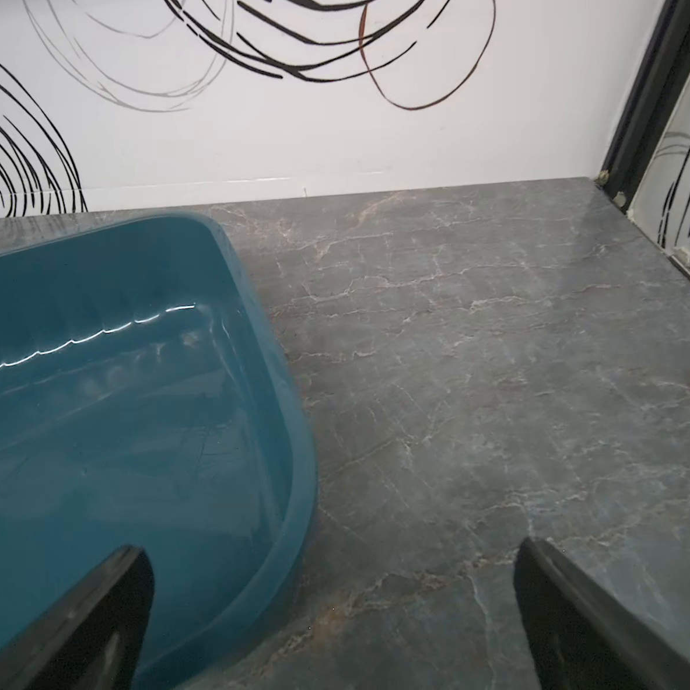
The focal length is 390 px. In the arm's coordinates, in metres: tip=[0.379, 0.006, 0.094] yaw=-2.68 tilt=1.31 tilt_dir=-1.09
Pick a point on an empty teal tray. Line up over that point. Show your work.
Empty teal tray: pixel (27, 414)
Going straight down, the gripper lands at: (351, 654)
Offset right in the picture ≈ -0.194 m
Offset up in the picture ≈ 0.110 m
Picture right, in the arm's axes = (cos(yaw), sin(yaw)) = (cos(-2.68), sin(-2.68)) = (-0.895, -0.445)
Picture up, in the arm's axes = (-sin(yaw), cos(yaw)) = (0.445, -0.895)
Move = offset right × picture right + offset up × picture up = -0.194 × (-0.895, -0.445) + 0.110 × (0.445, -0.895) = (0.223, -0.012) m
Goal = tip + move = (0.379, 0.006) + (0.223, -0.012) = (0.602, -0.006) m
Distance to move = √(0.223² + (-0.012)²) = 0.223 m
Lined up before moving (within 0.02 m)? 0.223 ≥ 0.02, so no
